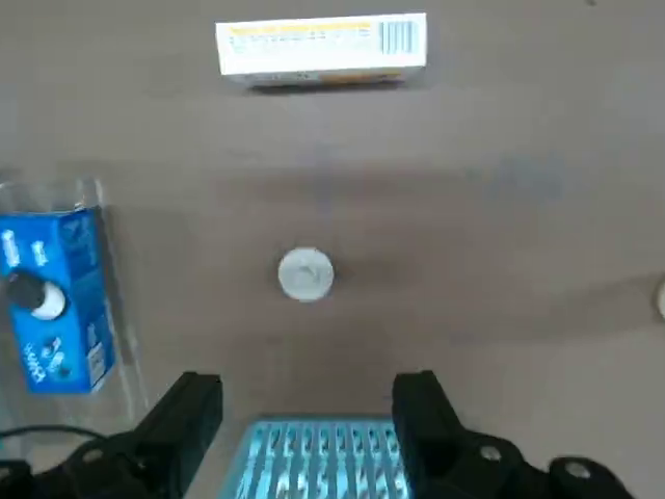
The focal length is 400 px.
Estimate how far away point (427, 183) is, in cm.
42.1
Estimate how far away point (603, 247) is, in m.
0.441
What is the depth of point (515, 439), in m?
0.511
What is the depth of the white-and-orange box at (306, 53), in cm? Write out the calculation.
True size ≈ 15.7 cm
Edge pixels: (218, 58), (427, 48)
Size in the image = sqrt((427 - 218)^2 + (58 - 48)^2) = 209 px
Distance = focal length * true size / size in the image = 400 * 15.7 / 209 = 30.0 cm
